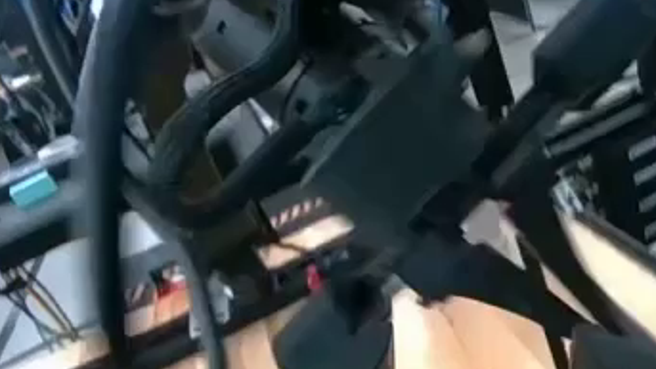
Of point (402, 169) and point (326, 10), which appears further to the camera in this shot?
point (326, 10)

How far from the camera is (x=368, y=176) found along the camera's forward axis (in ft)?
0.588

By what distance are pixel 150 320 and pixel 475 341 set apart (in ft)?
1.589

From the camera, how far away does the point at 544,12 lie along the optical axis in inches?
165.70

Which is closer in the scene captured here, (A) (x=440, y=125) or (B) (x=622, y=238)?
(A) (x=440, y=125)

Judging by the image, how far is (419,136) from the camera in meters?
0.178

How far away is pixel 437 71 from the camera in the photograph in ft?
0.582

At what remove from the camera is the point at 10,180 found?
1.124 meters

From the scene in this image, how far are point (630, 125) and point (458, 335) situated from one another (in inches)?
15.85

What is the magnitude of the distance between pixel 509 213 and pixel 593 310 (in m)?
0.051

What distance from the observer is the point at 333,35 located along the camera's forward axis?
0.219 metres

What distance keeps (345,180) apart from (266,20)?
2.87 inches

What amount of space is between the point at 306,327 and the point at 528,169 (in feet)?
0.337

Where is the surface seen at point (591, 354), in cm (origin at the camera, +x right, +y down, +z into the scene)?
(4.0, 2.6, 8.7)

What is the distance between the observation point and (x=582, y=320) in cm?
22.3

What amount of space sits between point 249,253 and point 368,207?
605 millimetres

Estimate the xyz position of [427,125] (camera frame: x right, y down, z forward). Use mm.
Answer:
(29, -17, 177)

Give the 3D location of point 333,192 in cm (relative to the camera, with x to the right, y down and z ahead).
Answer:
(0.2, 0.2, 18.0)

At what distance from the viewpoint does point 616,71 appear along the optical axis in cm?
20.3

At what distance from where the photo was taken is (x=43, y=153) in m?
1.256

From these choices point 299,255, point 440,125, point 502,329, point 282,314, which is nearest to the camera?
point 440,125

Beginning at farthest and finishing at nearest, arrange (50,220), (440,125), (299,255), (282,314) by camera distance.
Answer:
1. (50,220)
2. (299,255)
3. (282,314)
4. (440,125)
